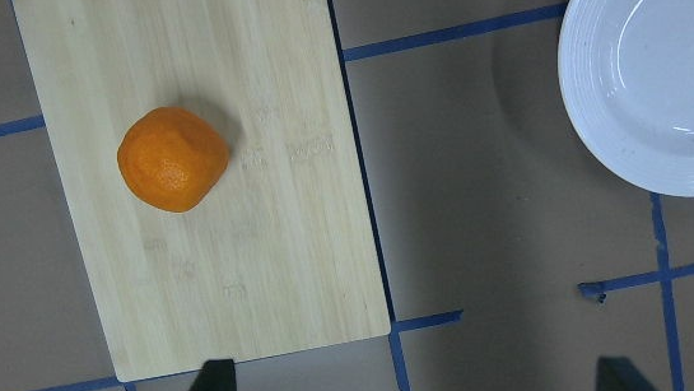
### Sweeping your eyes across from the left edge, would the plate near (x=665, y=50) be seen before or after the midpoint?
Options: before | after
after

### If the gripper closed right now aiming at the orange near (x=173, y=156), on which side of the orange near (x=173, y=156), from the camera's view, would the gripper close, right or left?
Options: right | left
right

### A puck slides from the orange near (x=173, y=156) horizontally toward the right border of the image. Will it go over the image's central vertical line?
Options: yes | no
yes

